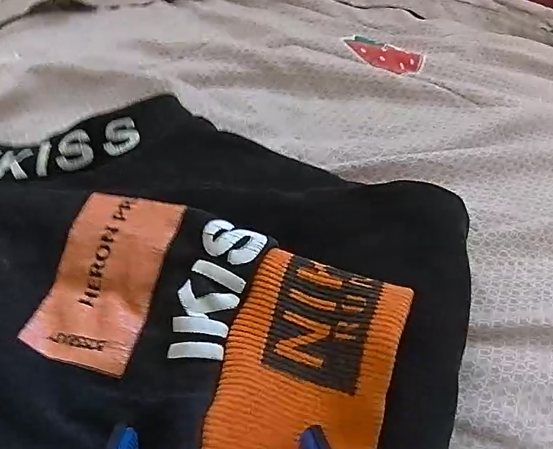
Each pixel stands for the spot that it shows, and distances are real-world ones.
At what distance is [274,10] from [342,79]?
5.64 inches

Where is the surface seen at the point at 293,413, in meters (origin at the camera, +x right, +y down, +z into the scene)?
(0.005, 0.051, 0.114)

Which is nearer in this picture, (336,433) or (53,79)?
(336,433)

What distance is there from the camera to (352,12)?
1.255 ft

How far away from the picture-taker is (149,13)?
1.258 ft

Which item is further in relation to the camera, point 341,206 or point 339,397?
point 341,206

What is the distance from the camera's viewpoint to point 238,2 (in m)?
0.388

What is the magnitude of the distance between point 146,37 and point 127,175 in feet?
0.601

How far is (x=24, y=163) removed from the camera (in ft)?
0.677

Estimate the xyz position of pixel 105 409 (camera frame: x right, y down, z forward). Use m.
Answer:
(-0.048, 0.051, 0.112)

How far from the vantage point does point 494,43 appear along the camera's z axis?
0.352m

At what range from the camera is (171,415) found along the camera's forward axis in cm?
10.9

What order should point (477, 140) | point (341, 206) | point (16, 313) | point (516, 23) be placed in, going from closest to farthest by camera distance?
point (16, 313) → point (341, 206) → point (477, 140) → point (516, 23)

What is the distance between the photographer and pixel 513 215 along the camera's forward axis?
20.8cm

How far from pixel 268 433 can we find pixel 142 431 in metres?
0.034

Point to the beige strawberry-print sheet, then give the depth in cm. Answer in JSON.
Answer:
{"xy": [551, 154], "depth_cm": 25.0}

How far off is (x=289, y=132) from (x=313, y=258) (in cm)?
10.4

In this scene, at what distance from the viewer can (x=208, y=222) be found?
0.159 metres
